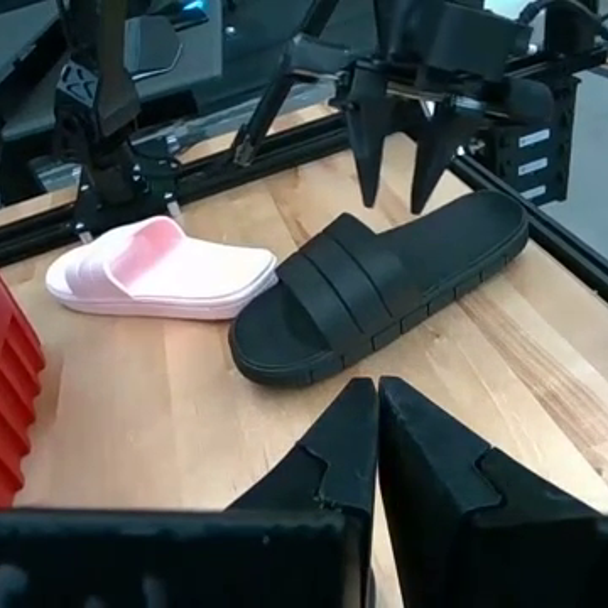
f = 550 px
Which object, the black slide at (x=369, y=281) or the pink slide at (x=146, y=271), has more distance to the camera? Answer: the pink slide
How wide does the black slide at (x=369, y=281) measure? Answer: approximately 102 millimeters
